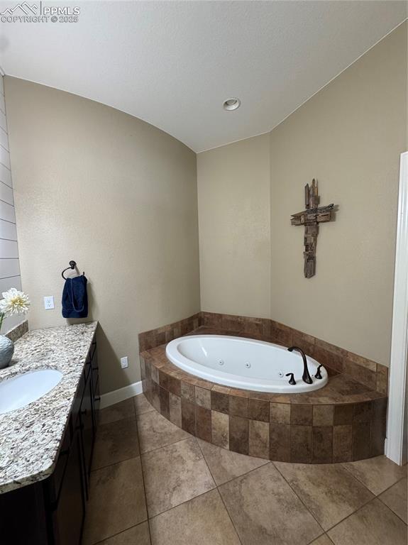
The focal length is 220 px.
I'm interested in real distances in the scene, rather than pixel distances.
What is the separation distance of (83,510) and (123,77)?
110 inches

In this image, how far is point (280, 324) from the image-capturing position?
249 cm

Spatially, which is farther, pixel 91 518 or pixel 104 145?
pixel 104 145

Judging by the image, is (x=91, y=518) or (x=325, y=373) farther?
(x=325, y=373)

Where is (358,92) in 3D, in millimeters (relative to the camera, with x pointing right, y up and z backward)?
(1128, 1312, -1599)

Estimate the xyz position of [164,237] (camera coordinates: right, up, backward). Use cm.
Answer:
(-45, 40, -248)

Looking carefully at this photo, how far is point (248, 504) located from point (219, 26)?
2.87m

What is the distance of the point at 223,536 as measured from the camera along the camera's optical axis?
1.14 m

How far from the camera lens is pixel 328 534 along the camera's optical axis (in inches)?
44.8

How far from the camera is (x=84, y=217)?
6.49 feet

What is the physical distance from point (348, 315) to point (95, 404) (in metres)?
2.17

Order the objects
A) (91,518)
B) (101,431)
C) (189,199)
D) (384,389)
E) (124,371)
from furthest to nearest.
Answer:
(189,199), (124,371), (101,431), (384,389), (91,518)

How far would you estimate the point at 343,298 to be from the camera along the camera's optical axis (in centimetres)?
180

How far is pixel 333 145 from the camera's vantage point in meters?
1.81

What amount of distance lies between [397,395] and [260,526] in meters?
1.17

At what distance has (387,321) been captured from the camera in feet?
5.00

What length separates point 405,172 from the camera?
53.7 inches

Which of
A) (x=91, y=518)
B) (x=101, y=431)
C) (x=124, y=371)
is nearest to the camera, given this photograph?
(x=91, y=518)

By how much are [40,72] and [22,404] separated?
88.7 inches

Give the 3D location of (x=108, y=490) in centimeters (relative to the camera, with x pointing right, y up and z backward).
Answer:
(-60, -138, -138)

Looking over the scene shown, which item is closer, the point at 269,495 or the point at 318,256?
the point at 269,495

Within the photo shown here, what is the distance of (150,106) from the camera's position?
2.04 meters

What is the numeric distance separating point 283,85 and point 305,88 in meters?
0.20
